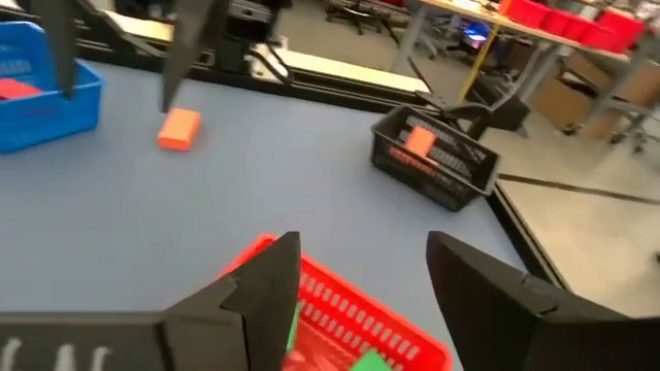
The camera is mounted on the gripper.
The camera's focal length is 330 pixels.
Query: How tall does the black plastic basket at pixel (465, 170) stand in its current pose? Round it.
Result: 5 cm
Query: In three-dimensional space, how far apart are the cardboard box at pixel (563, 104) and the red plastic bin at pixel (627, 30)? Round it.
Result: 88 cm
